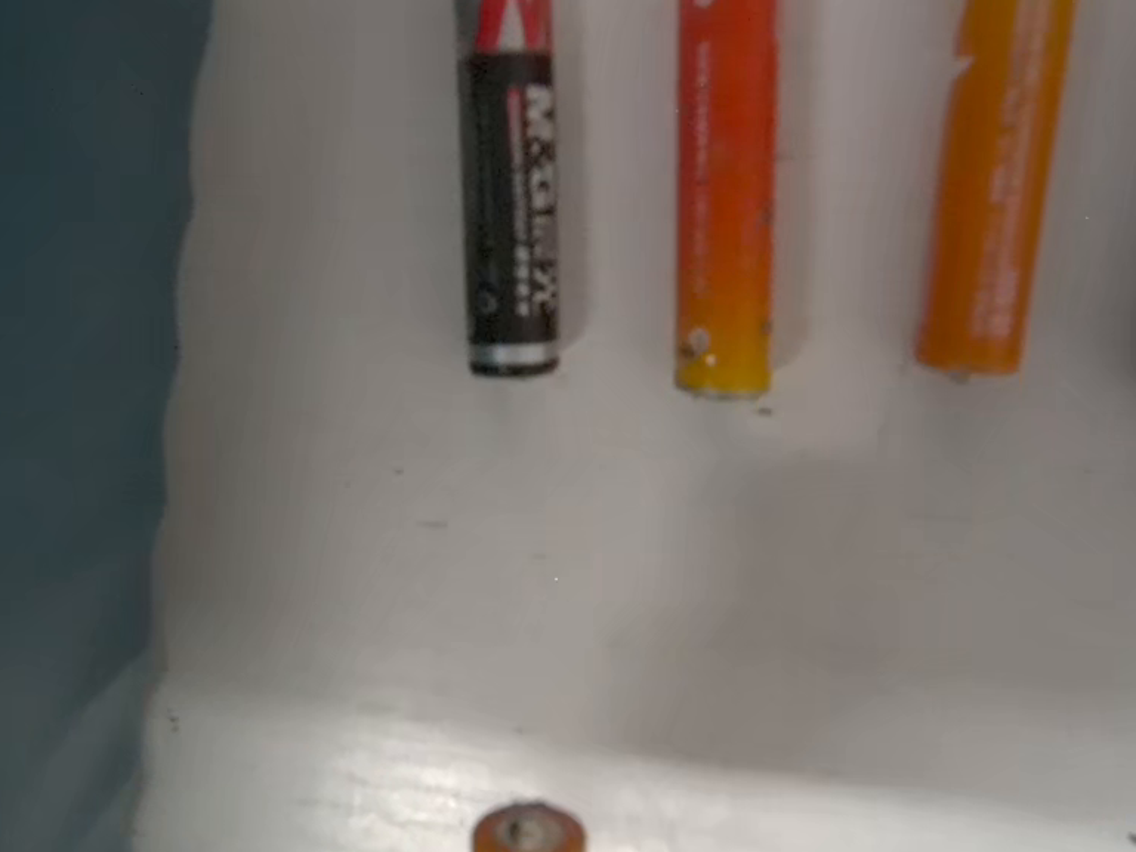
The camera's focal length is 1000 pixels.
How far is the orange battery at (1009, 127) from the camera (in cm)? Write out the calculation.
Actual span ≈ 1.0 cm
Endpoints: (947, 118), (1057, 134)
Span in pixels = √((1057 - 947)² + (134 - 118)²) = 111 px
Distance = focal length × actual span / span in pixels = 1000 × 1.0 / 111 = 9.0 cm
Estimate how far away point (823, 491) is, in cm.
11.3
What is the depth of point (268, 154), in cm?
11.1
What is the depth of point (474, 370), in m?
0.107
